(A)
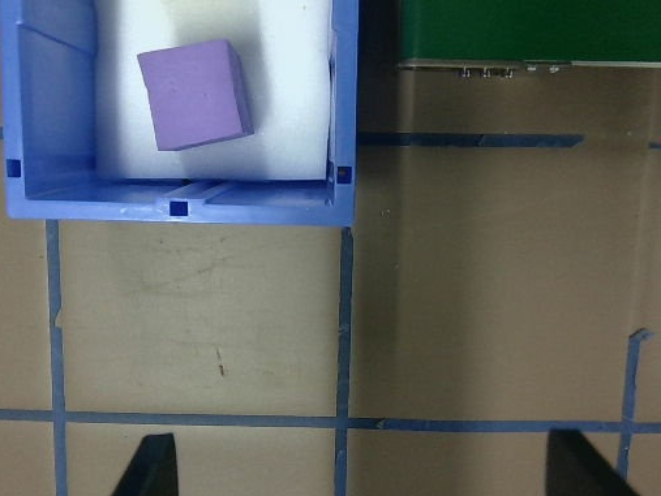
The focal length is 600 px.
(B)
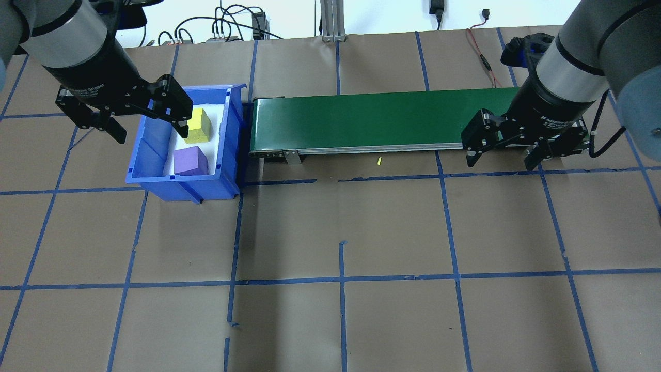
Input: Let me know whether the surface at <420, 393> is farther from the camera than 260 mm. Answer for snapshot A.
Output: Yes.
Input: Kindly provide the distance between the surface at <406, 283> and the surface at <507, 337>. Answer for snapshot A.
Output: Approximately 92 mm.
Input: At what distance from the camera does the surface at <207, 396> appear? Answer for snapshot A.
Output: Approximately 490 mm.
